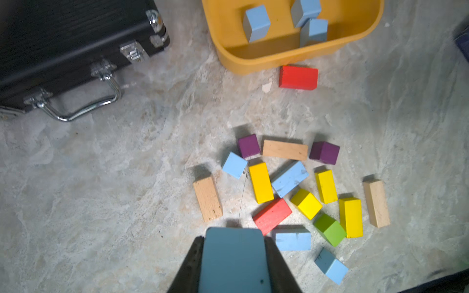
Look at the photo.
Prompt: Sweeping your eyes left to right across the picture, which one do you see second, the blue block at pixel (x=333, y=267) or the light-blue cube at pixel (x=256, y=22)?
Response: The blue block

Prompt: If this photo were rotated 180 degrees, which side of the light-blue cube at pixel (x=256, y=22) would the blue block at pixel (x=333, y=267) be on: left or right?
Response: Left

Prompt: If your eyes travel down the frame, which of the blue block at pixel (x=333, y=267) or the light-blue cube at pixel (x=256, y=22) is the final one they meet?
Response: The blue block

